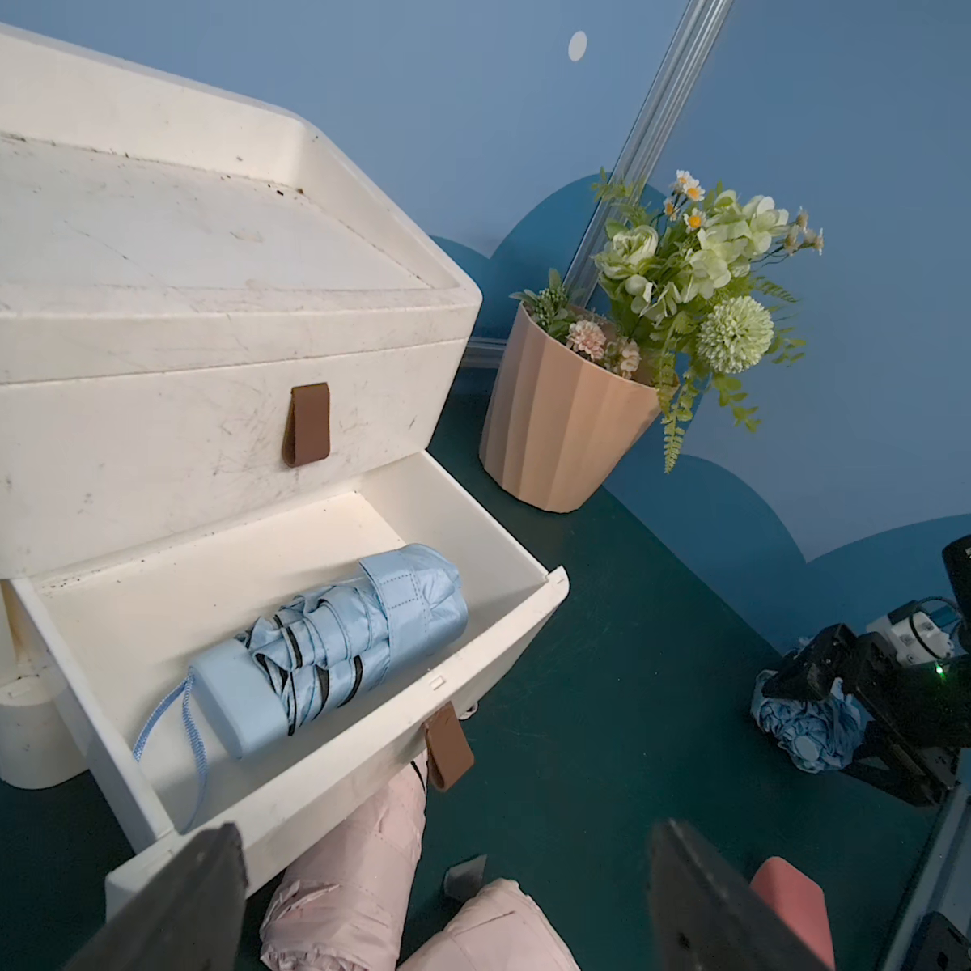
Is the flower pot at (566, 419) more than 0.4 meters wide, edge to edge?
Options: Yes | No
No

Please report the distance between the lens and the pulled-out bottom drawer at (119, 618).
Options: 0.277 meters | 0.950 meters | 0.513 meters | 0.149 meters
0.277 meters

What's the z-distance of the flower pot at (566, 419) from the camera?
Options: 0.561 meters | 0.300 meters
0.561 meters

